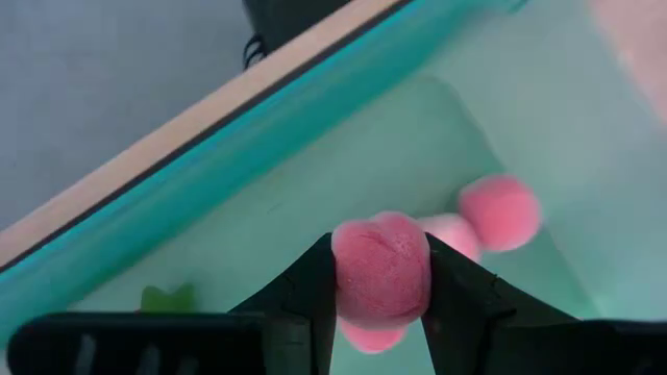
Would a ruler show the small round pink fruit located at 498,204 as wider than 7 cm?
no
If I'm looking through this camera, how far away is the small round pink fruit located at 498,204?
approximately 135 mm
